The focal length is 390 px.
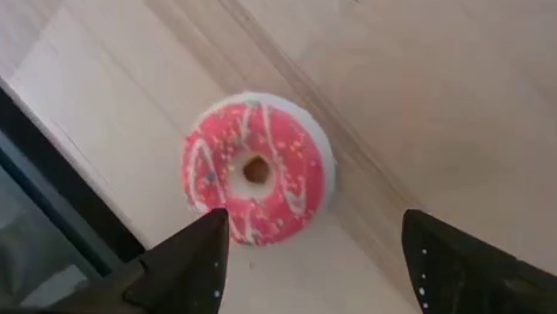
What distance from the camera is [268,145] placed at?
108 mm

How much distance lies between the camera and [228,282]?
13.9 centimetres

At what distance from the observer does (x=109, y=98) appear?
0.135 meters

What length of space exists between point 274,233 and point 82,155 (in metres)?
0.081

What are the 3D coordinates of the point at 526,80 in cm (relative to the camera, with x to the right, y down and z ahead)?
(6.7, -2.1, 10.3)

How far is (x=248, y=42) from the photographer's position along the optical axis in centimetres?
11.9

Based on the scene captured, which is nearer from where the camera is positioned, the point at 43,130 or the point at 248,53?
the point at 248,53

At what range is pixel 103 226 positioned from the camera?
0.146m

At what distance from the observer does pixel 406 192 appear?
0.386 ft

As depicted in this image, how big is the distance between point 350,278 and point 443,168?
0.047m

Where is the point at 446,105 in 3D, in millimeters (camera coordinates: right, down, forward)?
(48, -15, 109)

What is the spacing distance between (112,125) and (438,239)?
11.2cm

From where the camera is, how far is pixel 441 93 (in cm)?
10.9

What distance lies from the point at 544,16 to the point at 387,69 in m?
0.042

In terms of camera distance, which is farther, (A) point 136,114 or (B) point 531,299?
(A) point 136,114

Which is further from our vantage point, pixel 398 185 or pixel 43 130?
pixel 43 130

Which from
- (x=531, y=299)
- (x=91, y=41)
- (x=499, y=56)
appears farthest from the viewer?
(x=91, y=41)

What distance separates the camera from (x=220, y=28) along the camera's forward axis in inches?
4.74

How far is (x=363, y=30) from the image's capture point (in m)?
0.111

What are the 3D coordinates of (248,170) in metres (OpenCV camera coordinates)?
(-0.009, 0.004, 0.115)

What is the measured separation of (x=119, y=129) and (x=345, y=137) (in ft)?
0.259

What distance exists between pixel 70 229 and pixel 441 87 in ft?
0.457

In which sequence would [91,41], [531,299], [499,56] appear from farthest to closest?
[91,41] → [499,56] → [531,299]
